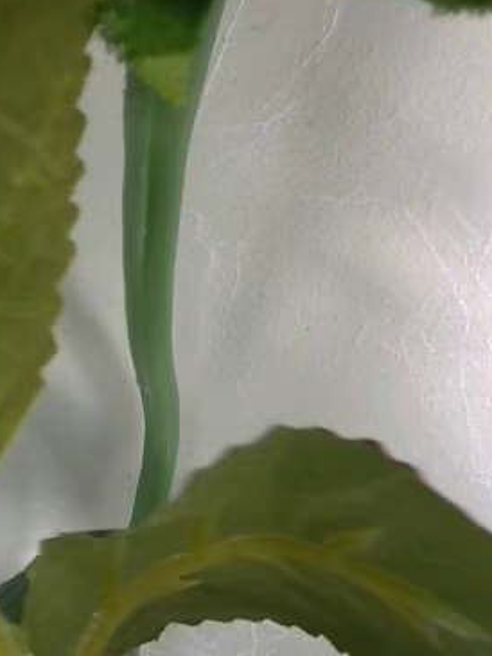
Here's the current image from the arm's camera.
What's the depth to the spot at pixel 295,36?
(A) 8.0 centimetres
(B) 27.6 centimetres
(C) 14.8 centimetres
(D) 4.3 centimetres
(A) 8.0 centimetres

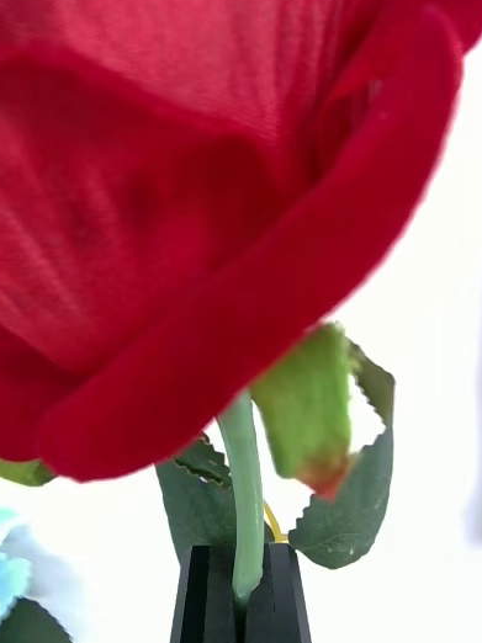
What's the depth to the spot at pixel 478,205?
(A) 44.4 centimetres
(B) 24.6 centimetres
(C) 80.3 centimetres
(B) 24.6 centimetres

